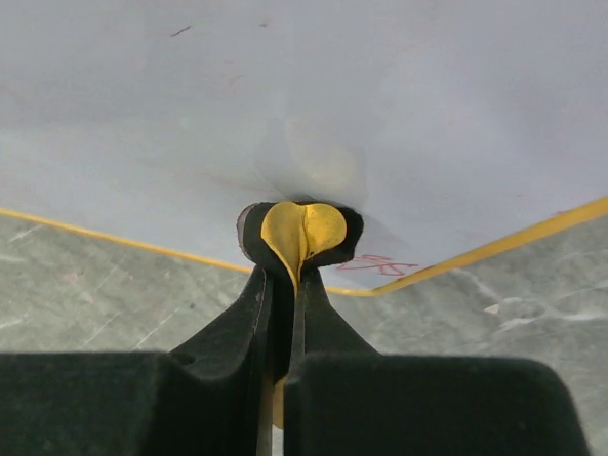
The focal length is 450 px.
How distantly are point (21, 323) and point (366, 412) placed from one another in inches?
11.91

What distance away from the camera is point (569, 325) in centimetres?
27.3

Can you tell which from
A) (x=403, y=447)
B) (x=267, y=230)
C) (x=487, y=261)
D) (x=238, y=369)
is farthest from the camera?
(x=487, y=261)

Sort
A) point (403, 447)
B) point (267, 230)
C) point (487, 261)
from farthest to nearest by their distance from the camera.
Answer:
point (487, 261), point (267, 230), point (403, 447)

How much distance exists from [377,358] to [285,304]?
7.8 centimetres

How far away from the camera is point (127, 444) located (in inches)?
1.18

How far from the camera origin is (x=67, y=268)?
26.2cm

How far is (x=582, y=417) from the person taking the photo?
29.2 centimetres

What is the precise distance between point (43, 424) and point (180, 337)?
0.841 ft

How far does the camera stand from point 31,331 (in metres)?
0.273

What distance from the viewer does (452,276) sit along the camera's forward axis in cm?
26.4

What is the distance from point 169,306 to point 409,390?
0.256 m

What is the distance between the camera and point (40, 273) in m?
0.263

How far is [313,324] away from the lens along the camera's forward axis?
9.2 centimetres

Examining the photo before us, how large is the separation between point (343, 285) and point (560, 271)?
0.428 feet

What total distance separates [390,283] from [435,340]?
0.177 feet

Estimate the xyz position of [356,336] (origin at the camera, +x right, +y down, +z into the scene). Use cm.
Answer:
(1.0, 2.1, 8.5)

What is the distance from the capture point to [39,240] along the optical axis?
25.7 centimetres

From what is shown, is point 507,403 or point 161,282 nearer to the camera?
point 507,403

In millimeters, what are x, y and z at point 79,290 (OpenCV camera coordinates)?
(-134, 37, 266)

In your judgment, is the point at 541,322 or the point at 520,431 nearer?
the point at 520,431

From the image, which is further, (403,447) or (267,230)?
(267,230)

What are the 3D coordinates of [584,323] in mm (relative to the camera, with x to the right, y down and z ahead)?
(174, 59, 273)
